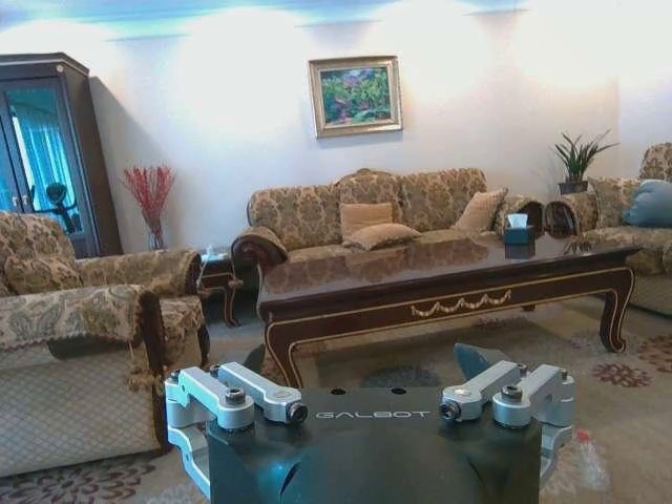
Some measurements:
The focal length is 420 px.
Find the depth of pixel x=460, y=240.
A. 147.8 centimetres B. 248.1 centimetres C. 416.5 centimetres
B
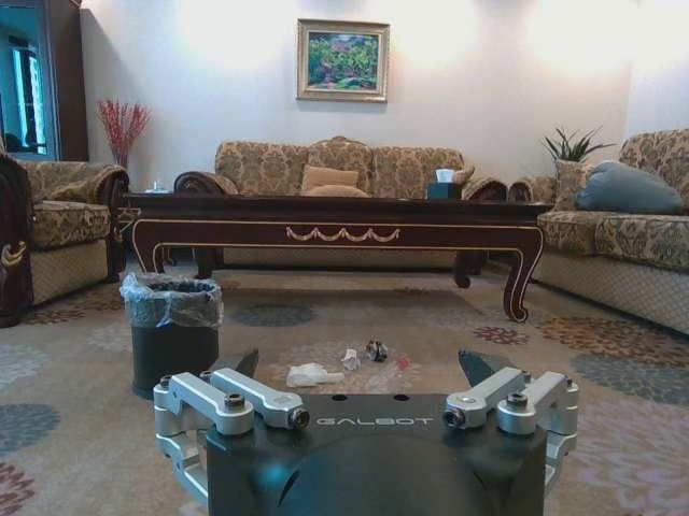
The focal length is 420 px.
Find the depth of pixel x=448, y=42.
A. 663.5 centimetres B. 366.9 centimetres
B
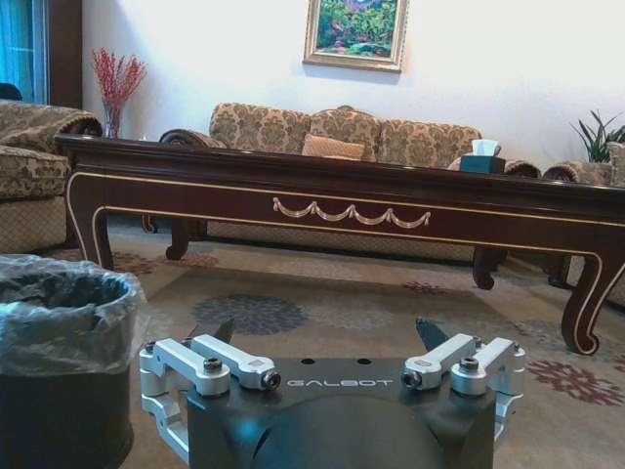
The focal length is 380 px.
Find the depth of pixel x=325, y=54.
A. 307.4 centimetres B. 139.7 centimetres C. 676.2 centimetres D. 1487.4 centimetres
A
